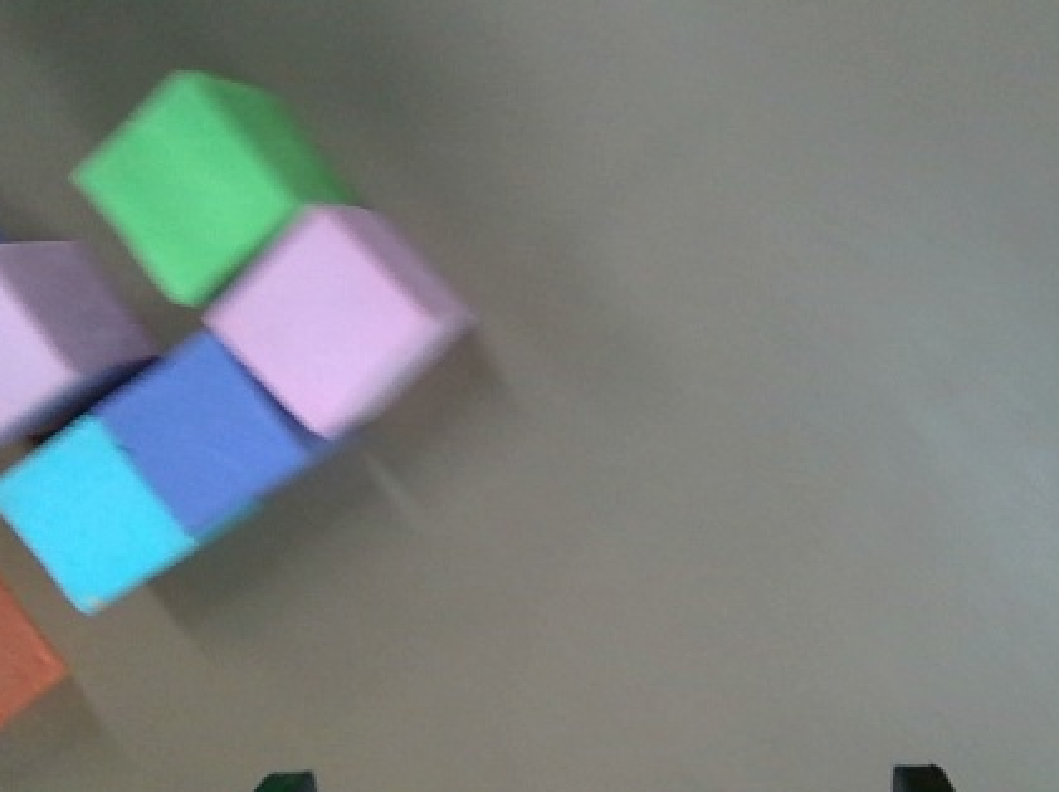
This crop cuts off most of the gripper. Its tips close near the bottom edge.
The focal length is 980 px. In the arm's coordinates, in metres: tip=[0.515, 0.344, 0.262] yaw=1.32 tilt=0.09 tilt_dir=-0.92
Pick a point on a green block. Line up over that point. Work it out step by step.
Green block: at (210, 167)
Spot straight below the gripper: (675, 455)
Gap right in the picture ≈ -0.160 m
Gap up in the picture ≈ 0.119 m
Picture right, in the arm's axes = (cos(yaw), sin(yaw)) = (cos(1.32), sin(1.32)) = (0.248, 0.969)
Picture up, in the arm's axes = (-sin(yaw), cos(yaw)) = (-0.969, 0.248)
Move = gap right · picture right + gap up · picture up = -0.160 · (0.248, 0.969) + 0.119 · (-0.969, 0.248) = (-0.155, -0.126) m
New position = tip + move = (0.515, 0.344) + (-0.155, -0.126) = (0.360, 0.218) m
Length of the move = √((-0.155)² + (-0.126)²) = 0.200 m
Already lined up (within 0.02 m)? 0.200 ≥ 0.02, so no
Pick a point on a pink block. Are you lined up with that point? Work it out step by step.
Pink block: at (340, 318)
Spot straight below the gripper: (675, 455)
Gap right in the picture ≈ -0.115 m
Gap up in the picture ≈ 0.066 m
Picture right, in the arm's axes = (cos(yaw), sin(yaw)) = (cos(1.32), sin(1.32)) = (0.248, 0.969)
Picture up, in the arm's axes = (-sin(yaw), cos(yaw)) = (-0.969, 0.248)
Move = gap right · picture right + gap up · picture up = -0.115 · (0.248, 0.969) + 0.066 · (-0.969, 0.248) = (-0.092, -0.095) m
New position = tip + move = (0.515, 0.344) + (-0.092, -0.095) = (0.423, 0.249) m
Length of the move = √((-0.092)² + (-0.095)²) = 0.132 m
Lined up (within 0.02 m)? 0.132 ≥ 0.02, so no
